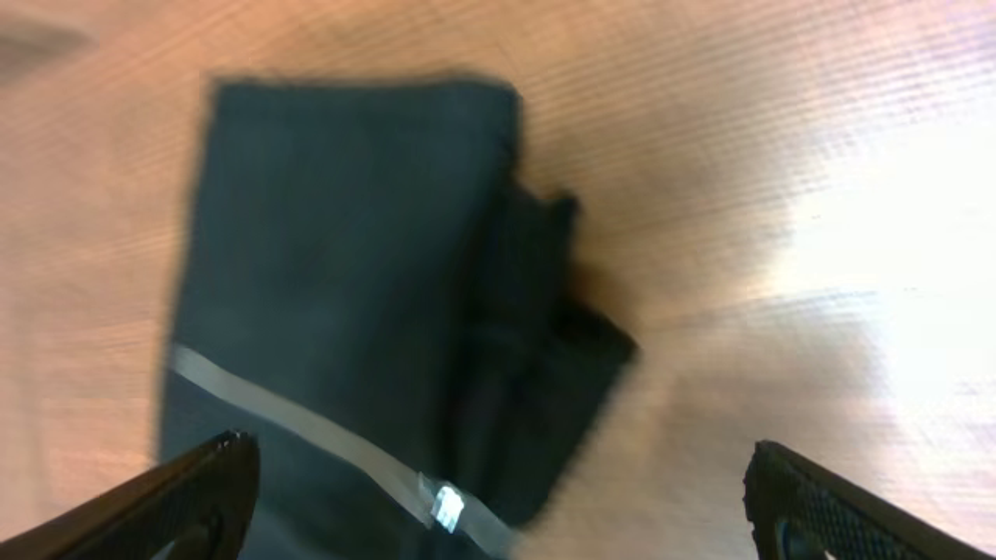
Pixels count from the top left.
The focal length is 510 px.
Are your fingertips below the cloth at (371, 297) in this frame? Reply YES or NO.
YES
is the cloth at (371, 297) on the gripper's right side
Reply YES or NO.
NO
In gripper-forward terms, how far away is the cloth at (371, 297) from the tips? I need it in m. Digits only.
0.063
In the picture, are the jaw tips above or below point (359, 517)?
above
